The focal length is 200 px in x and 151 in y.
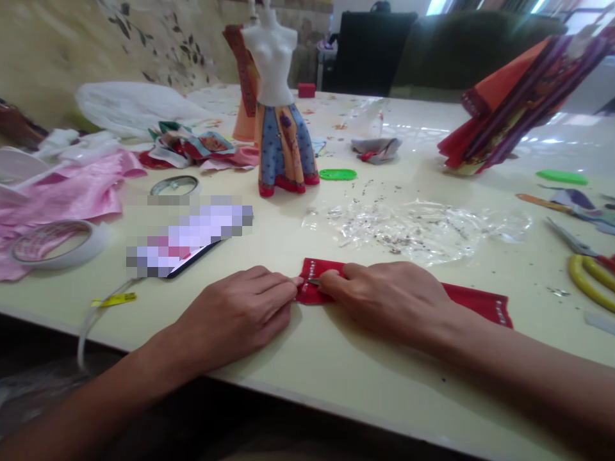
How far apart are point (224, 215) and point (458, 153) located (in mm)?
474

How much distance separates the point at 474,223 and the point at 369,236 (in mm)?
184

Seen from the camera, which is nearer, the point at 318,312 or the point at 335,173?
the point at 318,312

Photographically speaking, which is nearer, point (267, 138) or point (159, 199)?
point (267, 138)

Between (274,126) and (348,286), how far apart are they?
0.914 ft

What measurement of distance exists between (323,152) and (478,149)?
307mm

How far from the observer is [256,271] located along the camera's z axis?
0.662 ft

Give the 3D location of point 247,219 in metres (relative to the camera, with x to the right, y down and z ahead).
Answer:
(-0.095, -0.022, 0.312)

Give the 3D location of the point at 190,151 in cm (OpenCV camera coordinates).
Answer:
(-24.6, -22.0, 42.2)

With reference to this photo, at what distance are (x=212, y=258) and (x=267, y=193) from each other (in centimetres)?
17.0

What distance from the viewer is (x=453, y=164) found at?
425mm

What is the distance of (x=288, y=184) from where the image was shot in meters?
0.362

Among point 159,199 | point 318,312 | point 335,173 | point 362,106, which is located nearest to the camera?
point 318,312

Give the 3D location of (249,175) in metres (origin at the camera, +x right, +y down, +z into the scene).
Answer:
(-0.121, -0.150, 0.417)

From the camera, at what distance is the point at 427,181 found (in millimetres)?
419

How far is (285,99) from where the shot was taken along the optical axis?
25.6 cm

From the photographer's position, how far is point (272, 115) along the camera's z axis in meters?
0.263

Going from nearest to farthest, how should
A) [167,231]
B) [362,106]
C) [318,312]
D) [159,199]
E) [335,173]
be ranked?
[318,312] < [167,231] < [159,199] < [335,173] < [362,106]

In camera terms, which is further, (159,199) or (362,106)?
(362,106)

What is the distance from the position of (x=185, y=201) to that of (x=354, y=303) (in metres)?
0.366

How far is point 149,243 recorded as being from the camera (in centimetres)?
26.0

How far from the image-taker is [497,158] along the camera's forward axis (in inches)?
15.27

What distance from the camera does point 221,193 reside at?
376mm
